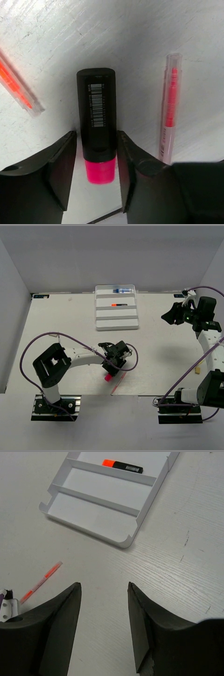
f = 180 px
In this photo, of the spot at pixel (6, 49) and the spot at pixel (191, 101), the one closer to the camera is the spot at pixel (6, 49).
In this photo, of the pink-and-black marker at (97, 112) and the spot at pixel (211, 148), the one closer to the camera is the pink-and-black marker at (97, 112).
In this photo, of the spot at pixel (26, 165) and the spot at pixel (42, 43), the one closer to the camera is the spot at pixel (26, 165).
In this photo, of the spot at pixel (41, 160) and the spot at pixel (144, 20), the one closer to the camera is the spot at pixel (41, 160).
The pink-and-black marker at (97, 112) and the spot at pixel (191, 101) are 2.8 inches apart.
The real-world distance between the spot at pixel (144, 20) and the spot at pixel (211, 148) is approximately 5.2 inches.
